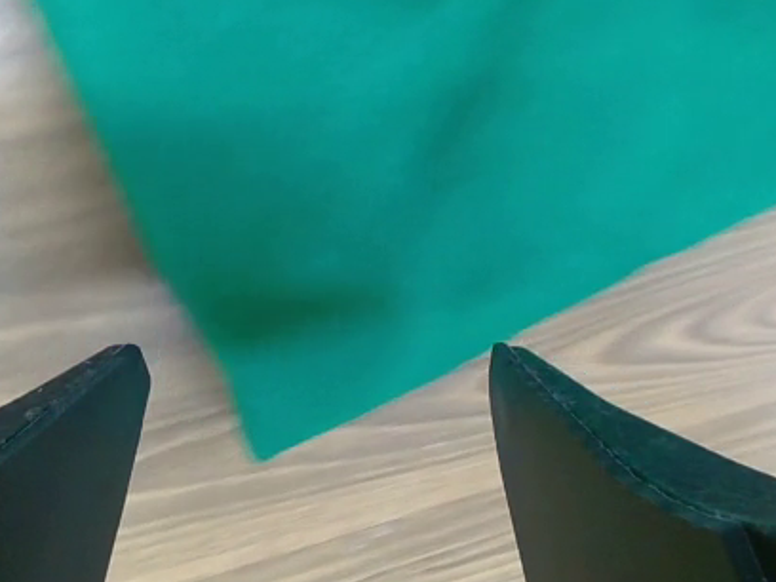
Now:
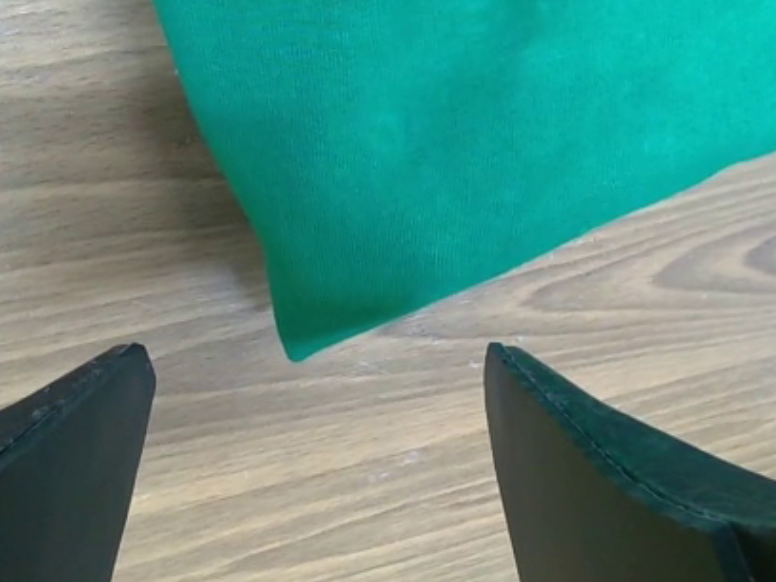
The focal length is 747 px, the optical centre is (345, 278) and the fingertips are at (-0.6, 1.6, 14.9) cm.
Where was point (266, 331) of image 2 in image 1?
[236, 430]
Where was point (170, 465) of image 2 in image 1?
[159, 551]
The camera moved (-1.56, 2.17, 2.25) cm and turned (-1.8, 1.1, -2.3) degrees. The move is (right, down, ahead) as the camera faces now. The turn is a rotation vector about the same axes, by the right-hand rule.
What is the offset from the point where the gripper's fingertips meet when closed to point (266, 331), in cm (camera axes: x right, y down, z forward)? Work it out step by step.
Match in image 1: (236, 430)
Lens distortion: small
Corrected for the turn = (236, 430) rotated by (1.8, -1.1, 2.3) degrees = (216, 401)
Shift in y = 401 - 331 = 70 px
Pixels from centre = 401 - 278 = 123 px
Depth = (focal length × move down - pixels from centre × move ahead) / shift = (747 × 2.17 - 123 × 2.25) / 70 = (1620.99 - 276.75) / 70 = 1344.24 / 70 = 19.2 cm
Right of the camera = (x - centre x) × depth / focal length = (266 - 345) × 19.2 / 747 = -2.0 cm
Down from the camera = (y - centre y) × depth / focal length = (331 - 278) × 19.2 / 747 = 1.4 cm
Offset = (right, down, depth) - fingertips = (-2.0, 1.4, 19.2) - (-0.6, 1.6, 14.9) = (-1.4, -0.2, 4.3) cm
If I closed now, would that point be between the fingertips? no
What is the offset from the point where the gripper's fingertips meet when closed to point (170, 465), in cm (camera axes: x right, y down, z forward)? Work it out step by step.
Match in image 1: (159, 551)
Lens distortion: small
Corrected for the turn = (159, 551) rotated by (1.8, -1.1, 2.3) degrees = (135, 518)
Shift in y = 518 - 465 = 53 px
Pixels from centre = 518 - 278 = 240 px
Depth = (focal length × move down - pixels from centre × move ahead) / shift = (747 × 2.17 - 240 × 2.25) / 53 = (1620.99 - 540) / 53 = 1080.99 / 53 = 20.4 cm
Right of the camera = (x - centre x) × depth / focal length = (170 - 345) × 20.4 / 747 = -4.8 cm
Down from the camera = (y - centre y) × depth / focal length = (465 - 278) × 20.4 / 747 = 5.1 cm
Offset = (right, down, depth) - fingertips = (-4.8, 5.1, 20.4) - (-0.6, 1.6, 14.9) = (-4.2, 3.5, 5.5) cm
If I closed now, would that point be between the fingertips? no
